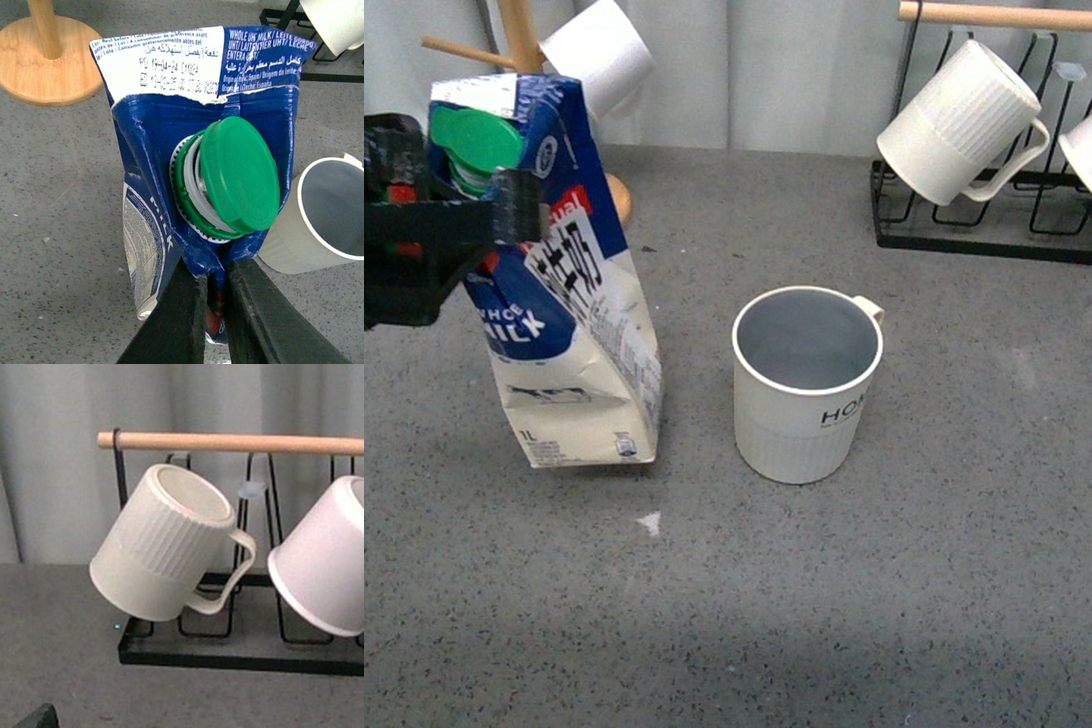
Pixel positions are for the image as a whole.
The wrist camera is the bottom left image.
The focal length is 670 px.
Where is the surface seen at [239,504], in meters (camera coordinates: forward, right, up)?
(0.517, 0.045, 0.031)

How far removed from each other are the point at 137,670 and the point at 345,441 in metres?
0.249

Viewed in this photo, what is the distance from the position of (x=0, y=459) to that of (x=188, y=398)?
19.8 centimetres

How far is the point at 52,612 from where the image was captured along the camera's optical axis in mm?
641

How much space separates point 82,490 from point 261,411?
194 millimetres

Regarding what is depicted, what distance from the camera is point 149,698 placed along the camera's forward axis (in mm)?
521

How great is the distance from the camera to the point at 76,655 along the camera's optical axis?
57.7 centimetres

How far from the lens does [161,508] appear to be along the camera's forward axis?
47.3 centimetres

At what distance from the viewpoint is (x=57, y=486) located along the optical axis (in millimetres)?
685

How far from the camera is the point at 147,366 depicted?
620mm

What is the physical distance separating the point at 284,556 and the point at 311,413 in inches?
8.72

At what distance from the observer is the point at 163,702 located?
1.693 feet

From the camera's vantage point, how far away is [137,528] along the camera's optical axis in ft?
1.603

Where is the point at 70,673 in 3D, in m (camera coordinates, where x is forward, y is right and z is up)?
(0.557, -0.090, -0.105)

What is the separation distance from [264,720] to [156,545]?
15.3cm

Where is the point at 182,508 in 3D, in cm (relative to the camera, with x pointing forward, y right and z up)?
(47.2, 0.2, 2.6)

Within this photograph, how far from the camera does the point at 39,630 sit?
0.615 metres

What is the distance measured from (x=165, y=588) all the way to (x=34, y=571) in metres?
0.252

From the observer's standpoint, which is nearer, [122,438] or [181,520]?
[181,520]
